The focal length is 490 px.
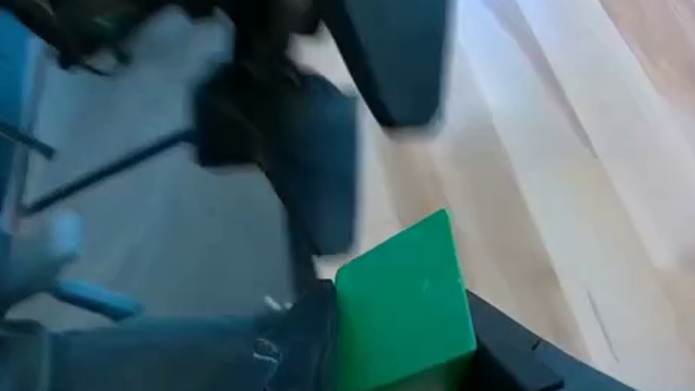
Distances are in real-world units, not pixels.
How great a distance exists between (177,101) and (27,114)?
955 millimetres

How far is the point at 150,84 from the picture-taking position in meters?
1.941

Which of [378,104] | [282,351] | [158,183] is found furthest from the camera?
[158,183]

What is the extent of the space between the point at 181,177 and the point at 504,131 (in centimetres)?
147.6

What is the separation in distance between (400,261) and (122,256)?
1.698 meters

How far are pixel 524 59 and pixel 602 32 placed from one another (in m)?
0.049

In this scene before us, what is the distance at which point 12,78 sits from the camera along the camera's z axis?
227.5 centimetres

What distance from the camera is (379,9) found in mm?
95

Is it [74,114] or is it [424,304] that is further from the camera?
[74,114]

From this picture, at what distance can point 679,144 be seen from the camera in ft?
0.878

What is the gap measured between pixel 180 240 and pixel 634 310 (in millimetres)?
1437

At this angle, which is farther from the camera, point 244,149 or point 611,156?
point 611,156

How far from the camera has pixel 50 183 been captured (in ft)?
6.444

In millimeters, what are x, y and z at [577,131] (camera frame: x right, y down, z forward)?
(139, -39, 295)

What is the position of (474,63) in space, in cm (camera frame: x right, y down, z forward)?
(8.9, -9.2, 34.7)

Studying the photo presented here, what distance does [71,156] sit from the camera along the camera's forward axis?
1973 mm

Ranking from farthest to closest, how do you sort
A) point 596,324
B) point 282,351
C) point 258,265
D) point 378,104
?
point 258,265 → point 596,324 → point 378,104 → point 282,351

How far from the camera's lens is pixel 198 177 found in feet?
5.255

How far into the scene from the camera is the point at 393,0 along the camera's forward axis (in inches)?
3.81

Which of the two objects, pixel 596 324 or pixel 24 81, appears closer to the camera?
pixel 596 324

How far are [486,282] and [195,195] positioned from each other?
141.1 cm

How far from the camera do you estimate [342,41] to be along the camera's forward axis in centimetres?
9.4

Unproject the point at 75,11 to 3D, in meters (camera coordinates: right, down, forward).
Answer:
(-0.084, -0.057, 0.153)
